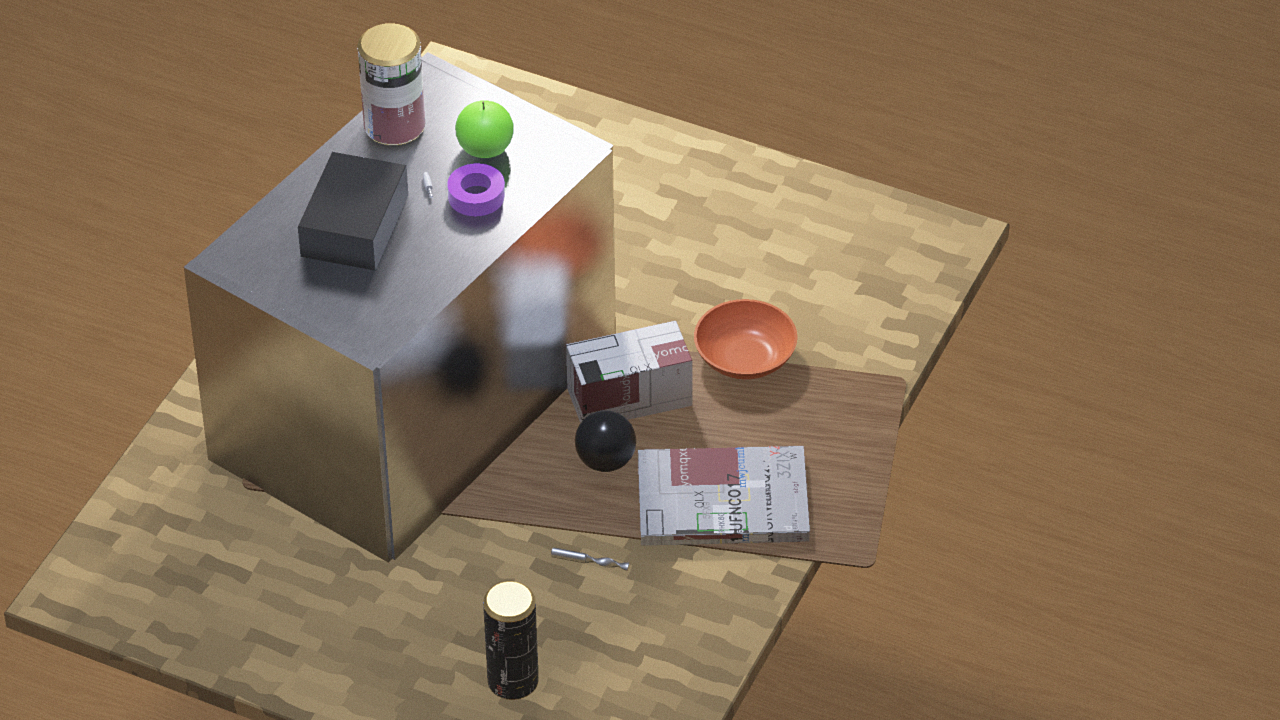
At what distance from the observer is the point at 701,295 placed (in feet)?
15.04

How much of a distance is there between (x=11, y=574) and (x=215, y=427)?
1.07 metres

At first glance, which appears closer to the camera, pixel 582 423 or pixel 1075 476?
pixel 582 423

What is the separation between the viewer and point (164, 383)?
5.58 metres

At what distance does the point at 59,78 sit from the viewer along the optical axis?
19.707ft

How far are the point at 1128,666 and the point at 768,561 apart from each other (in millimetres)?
1052

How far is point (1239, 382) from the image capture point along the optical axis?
5567 mm

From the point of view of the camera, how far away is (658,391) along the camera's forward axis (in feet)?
14.54

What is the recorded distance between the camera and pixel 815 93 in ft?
19.59

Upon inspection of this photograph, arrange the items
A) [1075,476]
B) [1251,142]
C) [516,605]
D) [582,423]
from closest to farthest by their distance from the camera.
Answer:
1. [516,605]
2. [582,423]
3. [1075,476]
4. [1251,142]

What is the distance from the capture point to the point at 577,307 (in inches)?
173.86

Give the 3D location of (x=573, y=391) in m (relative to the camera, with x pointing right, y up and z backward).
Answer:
(-0.073, -0.035, -4.448)

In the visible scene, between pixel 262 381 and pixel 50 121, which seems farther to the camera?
pixel 50 121

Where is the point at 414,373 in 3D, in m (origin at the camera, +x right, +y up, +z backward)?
(-0.232, -0.014, -4.169)

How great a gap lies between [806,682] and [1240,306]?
915 mm

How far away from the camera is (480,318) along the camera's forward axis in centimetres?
423.7

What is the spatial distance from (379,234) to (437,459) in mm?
266
